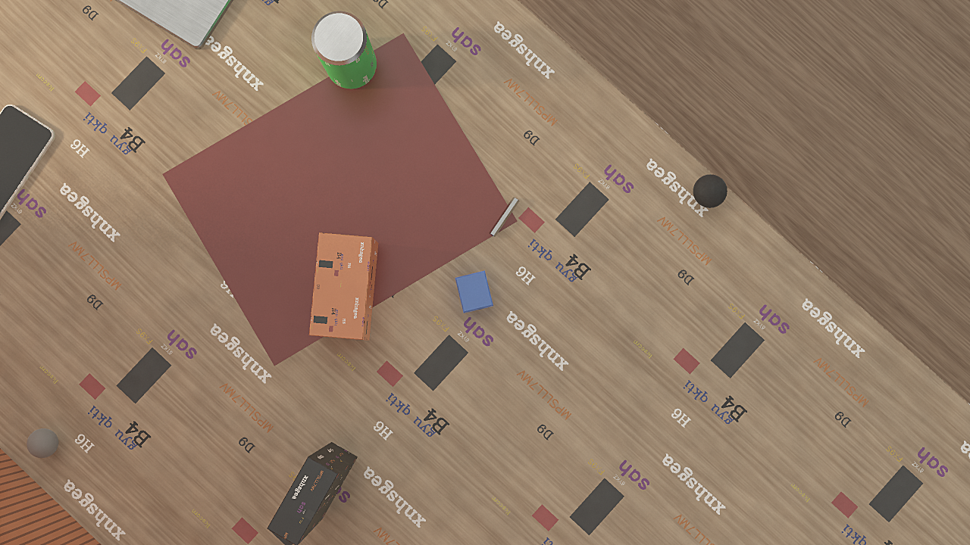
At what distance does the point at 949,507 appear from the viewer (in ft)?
4.35

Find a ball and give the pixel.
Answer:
[710, 191]

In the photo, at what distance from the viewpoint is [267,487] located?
52.18 inches

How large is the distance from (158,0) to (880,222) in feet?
4.63

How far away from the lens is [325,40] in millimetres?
1241

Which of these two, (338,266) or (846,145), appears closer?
(338,266)

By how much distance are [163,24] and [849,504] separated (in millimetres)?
1073

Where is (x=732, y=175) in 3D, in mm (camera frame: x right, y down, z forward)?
(487, -190, 2063)

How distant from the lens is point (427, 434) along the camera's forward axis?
1330 mm

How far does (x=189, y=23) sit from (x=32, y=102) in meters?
0.23

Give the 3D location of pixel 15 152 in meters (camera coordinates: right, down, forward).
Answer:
(-0.604, -0.155, 1.347)

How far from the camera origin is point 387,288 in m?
1.34

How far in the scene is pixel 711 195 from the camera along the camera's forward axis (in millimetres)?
1312

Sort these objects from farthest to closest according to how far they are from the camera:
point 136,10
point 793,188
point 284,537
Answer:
point 793,188, point 136,10, point 284,537

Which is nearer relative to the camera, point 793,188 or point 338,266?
point 338,266

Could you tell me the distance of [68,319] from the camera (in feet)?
4.40

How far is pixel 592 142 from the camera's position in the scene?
1358 millimetres

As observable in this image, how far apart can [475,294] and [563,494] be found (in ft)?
0.91
